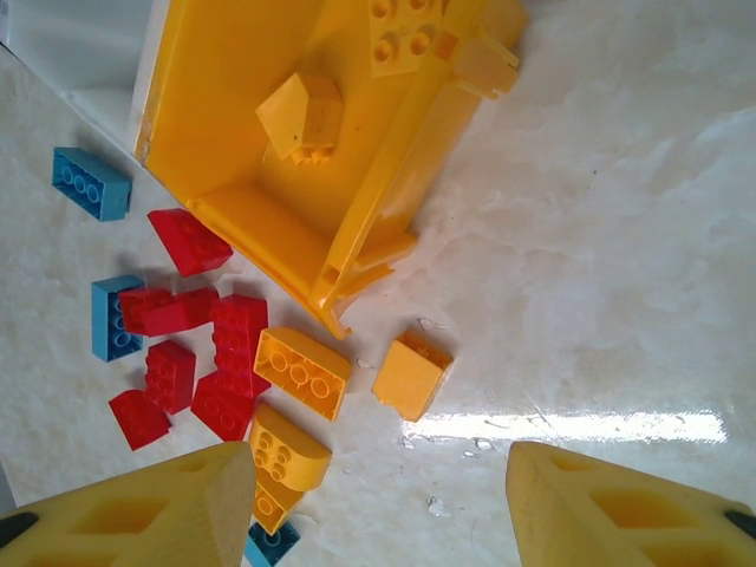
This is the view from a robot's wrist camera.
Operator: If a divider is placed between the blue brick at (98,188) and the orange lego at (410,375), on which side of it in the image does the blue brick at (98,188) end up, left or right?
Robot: Left
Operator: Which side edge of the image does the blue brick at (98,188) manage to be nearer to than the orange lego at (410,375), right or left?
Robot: Left
